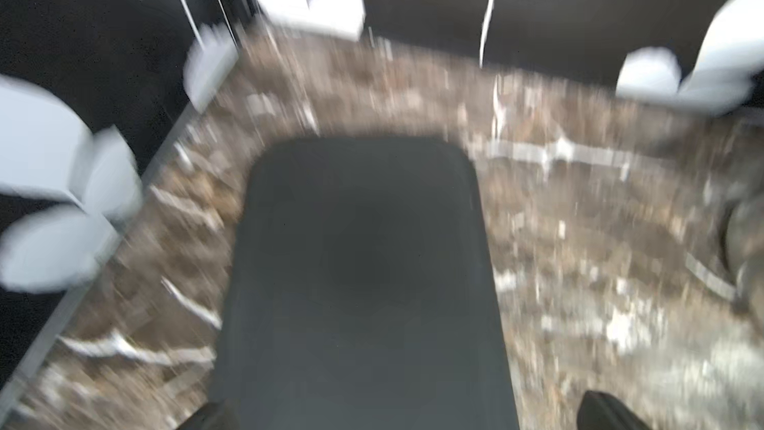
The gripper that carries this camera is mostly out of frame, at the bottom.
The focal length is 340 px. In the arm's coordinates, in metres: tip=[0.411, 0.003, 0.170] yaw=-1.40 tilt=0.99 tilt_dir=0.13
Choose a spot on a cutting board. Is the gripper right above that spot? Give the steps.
Cutting board: at (365, 268)
Where the gripper would land: (384, 428)
Offset right in the picture ≈ -0.017 m
Offset up in the picture ≈ 0.104 m
Picture right, in the arm's axes = (cos(yaw), sin(yaw)) = (cos(-1.40), sin(-1.40)) = (0.170, -0.985)
Picture up, in the arm's axes = (-sin(yaw), cos(yaw)) = (0.985, 0.170)
Move = offset right · picture right + offset up · picture up = -0.017 · (0.170, -0.985) + 0.104 · (0.985, 0.170) = (0.100, 0.034) m
Target = tip + move = (0.411, 0.003) + (0.100, 0.034) = (0.511, 0.037) m
Length of the move = √(0.100² + 0.034²) = 0.106 m
Lined up (within 0.02 m)? 0.106 ≥ 0.02, so no
